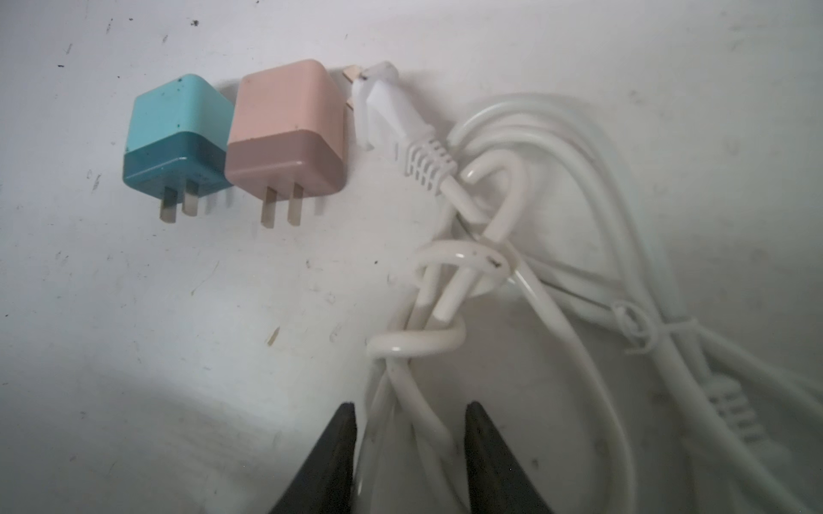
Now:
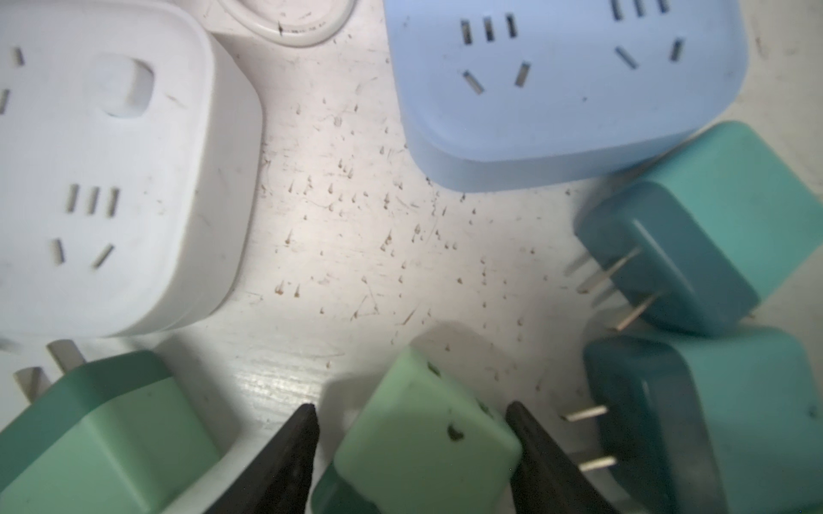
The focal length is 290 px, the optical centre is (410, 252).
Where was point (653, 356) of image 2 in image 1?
moved
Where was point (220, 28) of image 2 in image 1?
out of view
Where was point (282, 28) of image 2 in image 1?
out of view
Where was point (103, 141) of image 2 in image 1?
out of view
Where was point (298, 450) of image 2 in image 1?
on the gripper
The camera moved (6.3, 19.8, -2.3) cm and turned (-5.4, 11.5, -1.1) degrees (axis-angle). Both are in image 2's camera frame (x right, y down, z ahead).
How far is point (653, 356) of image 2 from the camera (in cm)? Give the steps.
Same point in image 1: it moved, so can't triangulate
Estimated depth ≈ 7.6 cm
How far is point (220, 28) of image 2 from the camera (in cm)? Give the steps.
Same point in image 1: out of view, so can't triangulate
Estimated depth ≈ 11.9 cm
